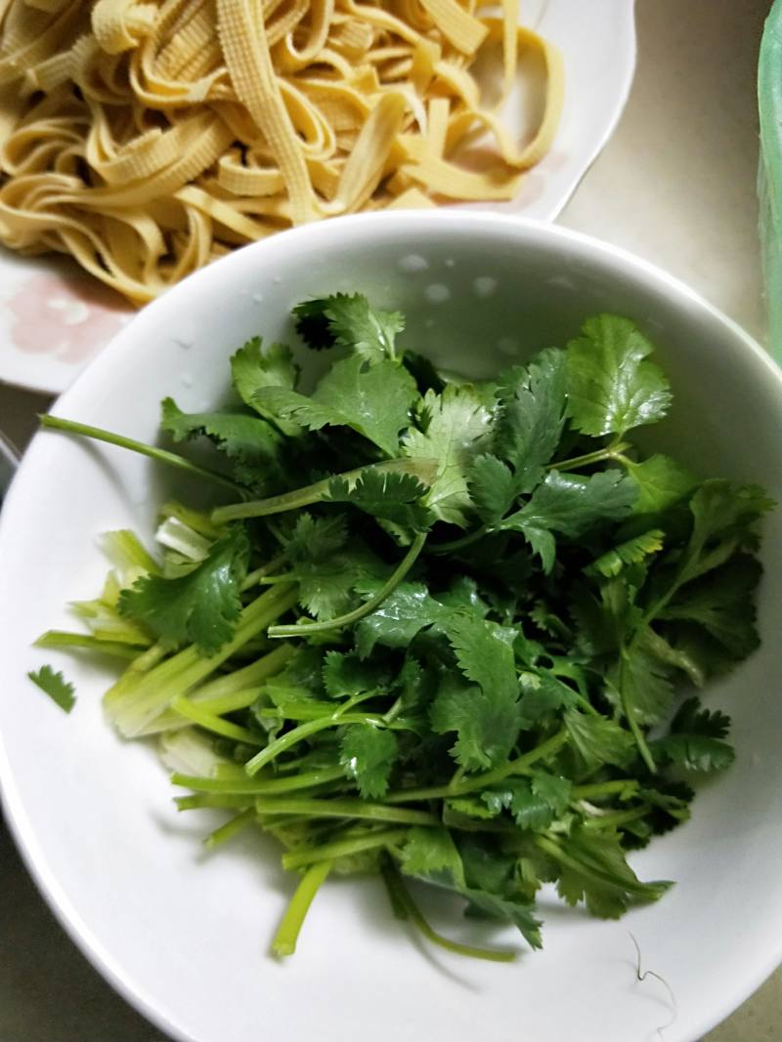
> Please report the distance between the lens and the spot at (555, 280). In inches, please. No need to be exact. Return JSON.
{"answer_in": 11}
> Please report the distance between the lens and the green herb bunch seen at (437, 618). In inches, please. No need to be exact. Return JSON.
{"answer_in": 11}
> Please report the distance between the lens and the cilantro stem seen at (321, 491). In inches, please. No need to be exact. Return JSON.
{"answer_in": 11}
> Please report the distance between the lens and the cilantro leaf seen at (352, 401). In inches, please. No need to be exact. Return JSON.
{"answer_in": 11}
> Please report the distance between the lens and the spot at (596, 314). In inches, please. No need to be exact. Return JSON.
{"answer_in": 11}
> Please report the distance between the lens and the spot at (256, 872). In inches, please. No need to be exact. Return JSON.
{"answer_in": 11}
